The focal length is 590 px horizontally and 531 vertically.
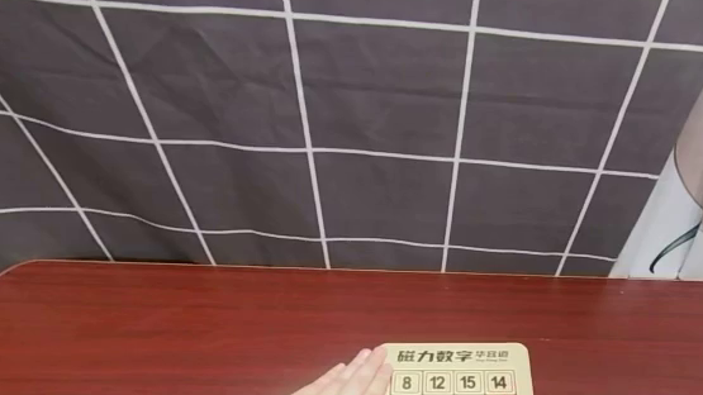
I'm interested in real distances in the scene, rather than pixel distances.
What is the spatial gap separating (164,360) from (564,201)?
407 millimetres

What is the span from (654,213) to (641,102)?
15.5 centimetres

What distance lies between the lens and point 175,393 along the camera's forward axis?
0.549 meters

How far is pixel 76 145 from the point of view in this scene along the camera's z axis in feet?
1.906

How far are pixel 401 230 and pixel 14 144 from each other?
348 millimetres

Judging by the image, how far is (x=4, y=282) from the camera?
67.6 cm

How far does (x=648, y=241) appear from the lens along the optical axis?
1.887ft

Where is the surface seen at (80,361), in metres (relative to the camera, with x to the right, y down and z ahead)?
(-0.246, 0.170, 0.576)

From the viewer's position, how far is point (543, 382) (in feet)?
1.674

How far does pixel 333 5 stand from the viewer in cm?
44.5

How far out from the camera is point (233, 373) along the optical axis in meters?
0.561

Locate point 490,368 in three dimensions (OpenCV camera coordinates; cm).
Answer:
(12.8, 17.6, 52.3)

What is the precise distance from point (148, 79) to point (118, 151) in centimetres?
10.1

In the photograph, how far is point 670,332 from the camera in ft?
1.823

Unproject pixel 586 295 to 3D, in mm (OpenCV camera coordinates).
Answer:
(258, 117, 617)

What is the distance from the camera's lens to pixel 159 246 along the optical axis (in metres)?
0.680
